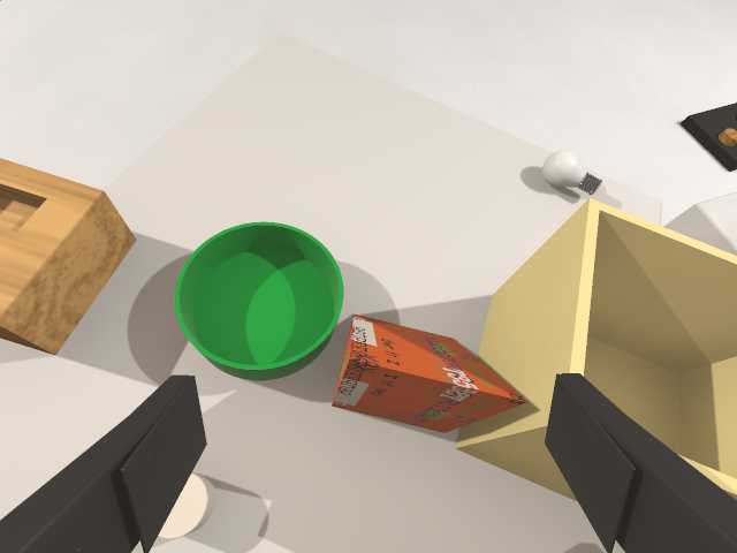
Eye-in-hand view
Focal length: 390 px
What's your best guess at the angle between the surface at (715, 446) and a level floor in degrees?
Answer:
90
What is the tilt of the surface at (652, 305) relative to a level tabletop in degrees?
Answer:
90
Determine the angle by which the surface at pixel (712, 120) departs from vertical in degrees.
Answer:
90
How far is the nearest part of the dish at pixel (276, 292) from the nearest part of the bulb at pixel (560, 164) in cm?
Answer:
19.7
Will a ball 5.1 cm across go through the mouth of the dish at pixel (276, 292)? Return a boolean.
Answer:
True
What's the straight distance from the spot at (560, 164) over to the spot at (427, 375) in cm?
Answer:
24.0
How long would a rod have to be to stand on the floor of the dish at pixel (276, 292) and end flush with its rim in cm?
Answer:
2.5
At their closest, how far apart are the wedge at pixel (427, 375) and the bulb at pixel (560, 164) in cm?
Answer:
16.2
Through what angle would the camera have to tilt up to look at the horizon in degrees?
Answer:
61
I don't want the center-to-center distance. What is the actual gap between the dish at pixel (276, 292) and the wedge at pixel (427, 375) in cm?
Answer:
0.8
